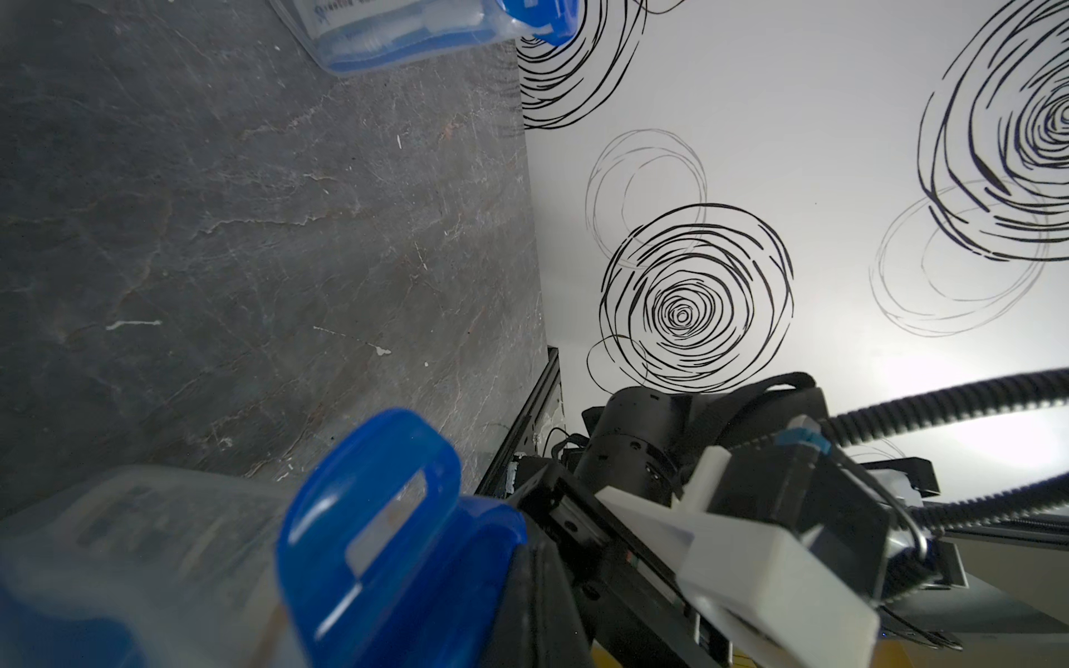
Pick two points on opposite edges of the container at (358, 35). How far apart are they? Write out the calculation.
Actual size ≈ 14.7 cm
Opposite edges: (297, 37), (570, 37)
Apparent size = 570 - 297 = 273 px
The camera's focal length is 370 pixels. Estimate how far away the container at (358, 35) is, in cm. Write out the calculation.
Distance from the camera = focal length · actual size / apparent size = 370 · 14.7 / 273 = 19.9 cm
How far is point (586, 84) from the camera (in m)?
0.580
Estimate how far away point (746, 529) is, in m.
0.090
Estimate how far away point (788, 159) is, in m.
0.542
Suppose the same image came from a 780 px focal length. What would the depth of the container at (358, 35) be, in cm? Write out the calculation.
Distance from the camera = focal length · actual size / apparent size = 780 · 14.7 / 273 = 42.0 cm
